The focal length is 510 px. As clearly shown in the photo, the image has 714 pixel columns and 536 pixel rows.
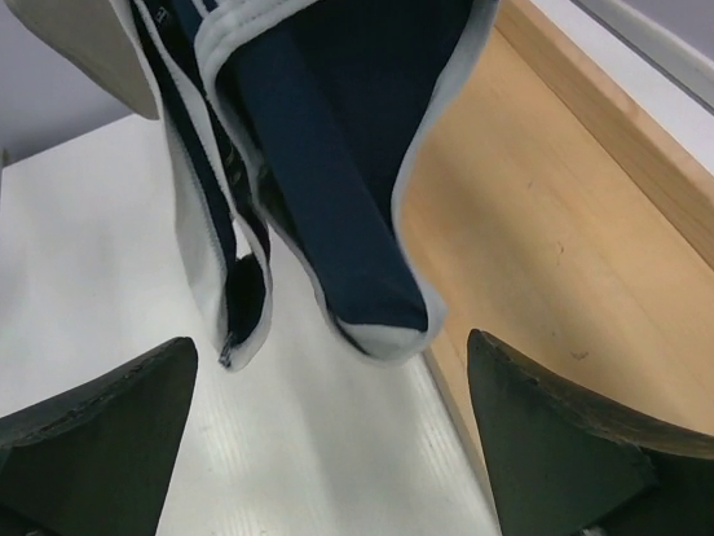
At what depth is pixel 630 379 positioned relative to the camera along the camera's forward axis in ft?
1.135

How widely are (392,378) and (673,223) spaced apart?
25.0cm

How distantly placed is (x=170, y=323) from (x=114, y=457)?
370 millimetres

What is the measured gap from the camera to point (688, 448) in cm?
6.6

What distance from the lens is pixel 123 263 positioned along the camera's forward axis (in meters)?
0.494

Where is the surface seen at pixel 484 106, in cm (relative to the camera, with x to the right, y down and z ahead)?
(12.6, -15.9, 51.0)

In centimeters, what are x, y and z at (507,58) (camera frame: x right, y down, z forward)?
(15.7, -21.9, 54.0)

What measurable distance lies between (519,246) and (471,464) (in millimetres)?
177

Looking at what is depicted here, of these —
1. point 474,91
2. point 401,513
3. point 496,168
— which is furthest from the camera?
point 474,91

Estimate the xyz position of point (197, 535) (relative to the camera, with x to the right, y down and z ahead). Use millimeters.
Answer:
(-111, 185, 346)

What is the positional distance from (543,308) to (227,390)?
253 millimetres

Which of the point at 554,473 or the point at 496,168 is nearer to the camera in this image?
the point at 554,473

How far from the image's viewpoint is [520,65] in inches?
20.91

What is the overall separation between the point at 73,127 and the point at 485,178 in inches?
20.23

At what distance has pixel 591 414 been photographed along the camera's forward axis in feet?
0.281

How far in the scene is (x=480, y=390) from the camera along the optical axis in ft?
0.437

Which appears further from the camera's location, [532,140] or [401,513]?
[532,140]

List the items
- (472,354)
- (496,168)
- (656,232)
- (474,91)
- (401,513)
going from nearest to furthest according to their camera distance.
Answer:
1. (472,354)
2. (401,513)
3. (656,232)
4. (496,168)
5. (474,91)

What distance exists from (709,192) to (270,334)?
0.341m

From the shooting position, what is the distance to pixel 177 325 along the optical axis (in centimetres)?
44.3

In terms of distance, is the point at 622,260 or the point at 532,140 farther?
the point at 532,140

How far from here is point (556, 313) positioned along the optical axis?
38.1cm

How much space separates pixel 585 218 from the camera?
42.0cm
